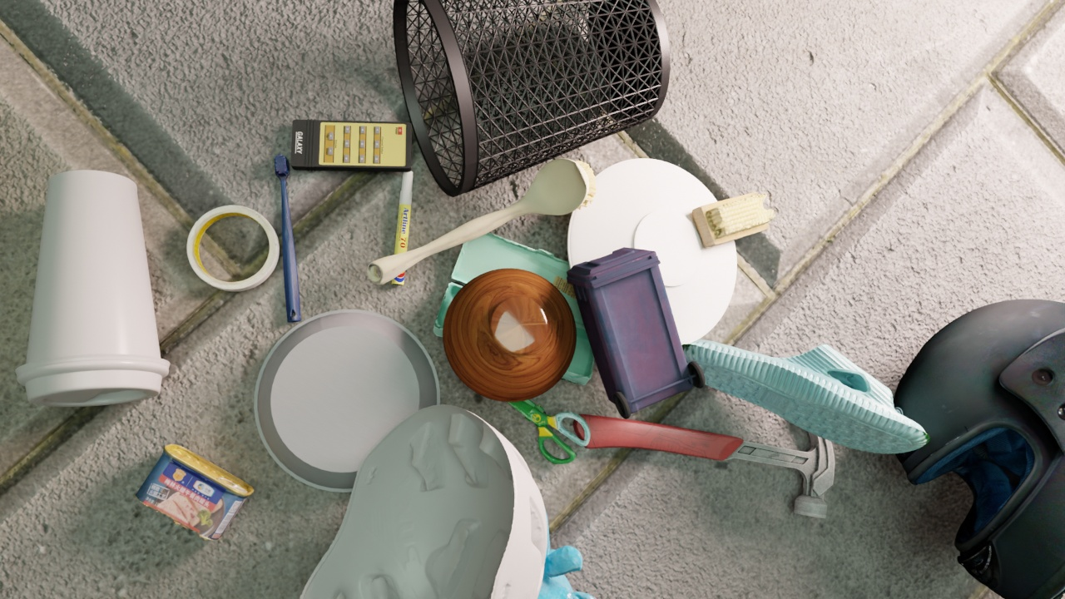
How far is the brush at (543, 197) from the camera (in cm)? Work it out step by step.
Edge pixels: (371, 282), (592, 171)
Physical size across the view ≈ 27.0 cm
Apparent size = sqrt((592 - 371)^2 + (282 - 171)^2) = 247 px
Focal length ≈ 760 px
Distance = focal length * physical size / apparent size = 760 * 27.0 / 247 = 83.1 cm
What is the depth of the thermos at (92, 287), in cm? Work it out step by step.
Edge pixels: (125, 176), (86, 406)
Physical size across the view ≈ 23.5 cm
Apparent size = sqrt((125 - 86)^2 + (406 - 176)^2) = 233 px
Distance = focal length * physical size / apparent size = 760 * 23.5 / 233 = 76.7 cm
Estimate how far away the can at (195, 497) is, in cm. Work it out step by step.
Edge pixels: (152, 469), (235, 516)
Physical size across the view ≈ 9.9 cm
Apparent size = sqrt((235 - 152)^2 + (516 - 469)^2) = 95 px
Distance = focal length * physical size / apparent size = 760 * 9.9 / 95 = 79.2 cm
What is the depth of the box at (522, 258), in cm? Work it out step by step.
Edge pixels: (439, 307), (593, 360)
Physical size across the view ≈ 18.6 cm
Apparent size = sqrt((593 - 439)^2 + (360 - 307)^2) = 163 px
Distance = focal length * physical size / apparent size = 760 * 18.6 / 163 = 86.7 cm
